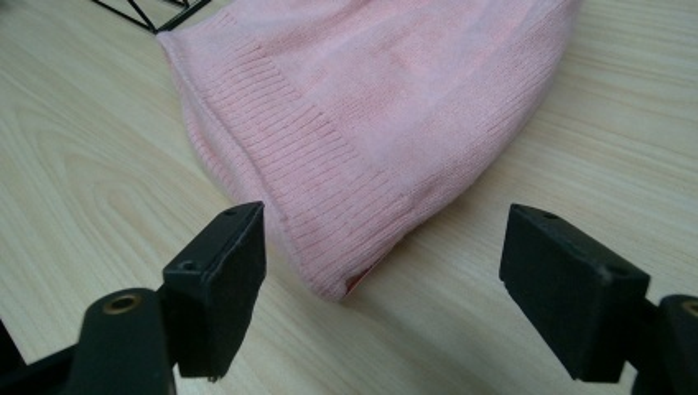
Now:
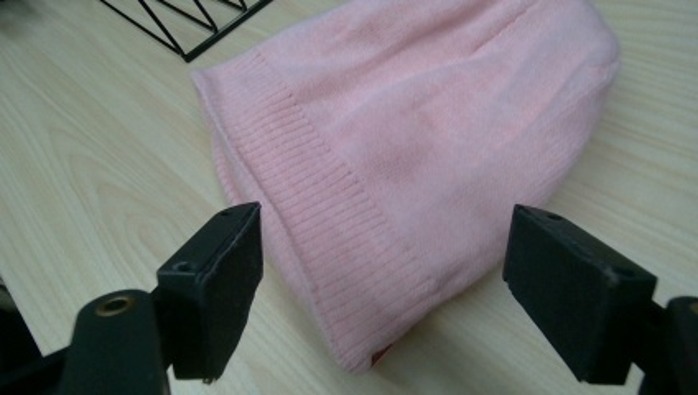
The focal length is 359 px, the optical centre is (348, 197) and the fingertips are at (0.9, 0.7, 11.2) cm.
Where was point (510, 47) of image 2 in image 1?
out of view
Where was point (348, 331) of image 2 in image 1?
[319, 255]
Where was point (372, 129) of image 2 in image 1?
[343, 72]
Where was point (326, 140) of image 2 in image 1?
[297, 87]
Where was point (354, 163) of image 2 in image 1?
[325, 104]
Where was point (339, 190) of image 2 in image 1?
[311, 130]
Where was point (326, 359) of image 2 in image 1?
[302, 298]
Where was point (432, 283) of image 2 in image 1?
[405, 201]
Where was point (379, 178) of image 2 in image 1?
[351, 117]
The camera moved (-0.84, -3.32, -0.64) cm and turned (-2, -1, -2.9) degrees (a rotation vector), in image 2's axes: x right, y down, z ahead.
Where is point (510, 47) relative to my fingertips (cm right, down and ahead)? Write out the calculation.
Same point in image 1: out of view, so can't triangulate
Depth ~ 18.0 cm
Right of the camera = (x - centre x) * depth / focal length = (510 - 348) * 18.0 / 359 = 8.1 cm
Down from the camera = (y - centre y) * depth / focal length = (47 - 197) * 18.0 / 359 = -7.5 cm
From the fingertips = (right, down, depth) - fingertips = (8.1, -7.5, 18.0) - (0.9, 0.7, 11.2) = (7.2, -8.2, 6.8) cm
Between the fingers? no
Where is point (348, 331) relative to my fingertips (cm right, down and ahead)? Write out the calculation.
Same point in image 1: (319, 255)
Lens distortion: small
With the camera's turn undone = (319, 255) rotated by (2, 1, 2.9) degrees = (323, 241)
Parallax in y = 241 - 331 = -90 px
Pixels from centre = 241 - 197 = 44 px
Depth = (focal length * move down - pixels from centre * move ahead) / parallax = (359 * (-3.32) - 44 * (-0.64)) / (-90) = (-1191.88 - (-28.16)) / (-90) = -1163.72 / (-90) = 12.9 cm
Right of the camera = (x - centre x) * depth / focal length = (348 - 348) * 12.9 / 359 = 0.0 cm
Down from the camera = (y - centre y) * depth / focal length = (331 - 197) * 12.9 / 359 = 4.8 cm
From the fingertips = (right, down, depth) - fingertips = (0.0, 4.8, 12.9) - (0.9, 0.7, 11.2) = (-0.9, 4.1, 1.7) cm
Between the fingers? no
